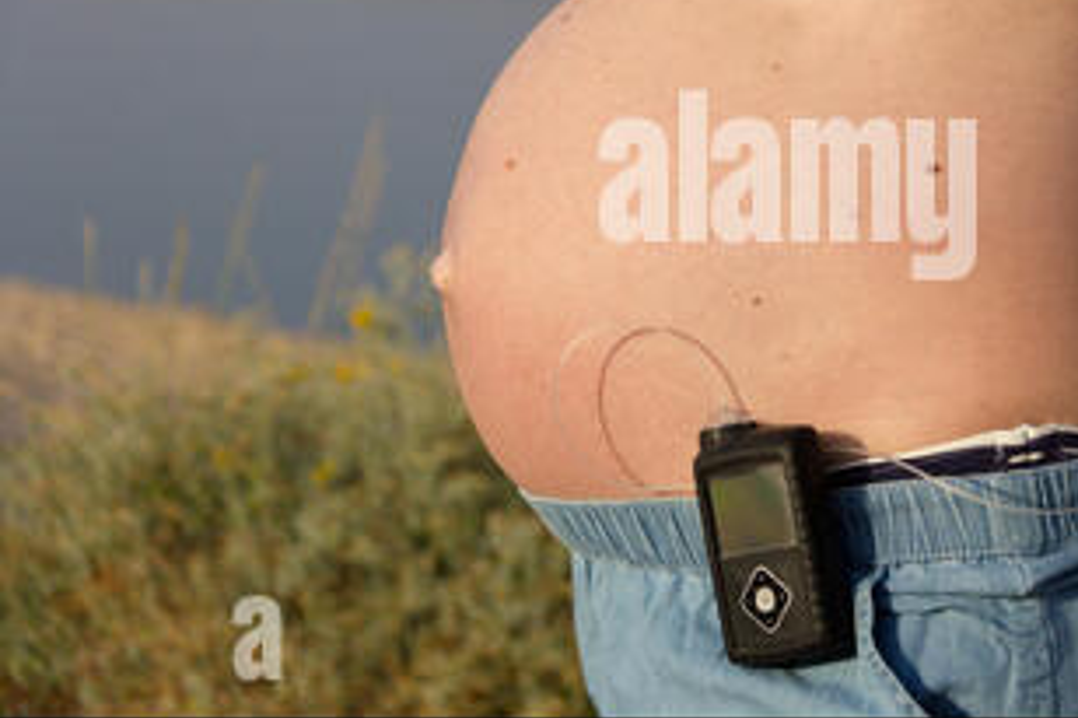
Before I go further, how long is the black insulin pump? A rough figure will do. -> Lengthwise, the black insulin pump comes in at around 10 cm.
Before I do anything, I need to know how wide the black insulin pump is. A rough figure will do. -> Edge to edge, the black insulin pump spans 5 cm.
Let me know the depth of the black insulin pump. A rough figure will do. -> The black insulin pump appears at a camera distance of 112 cm.
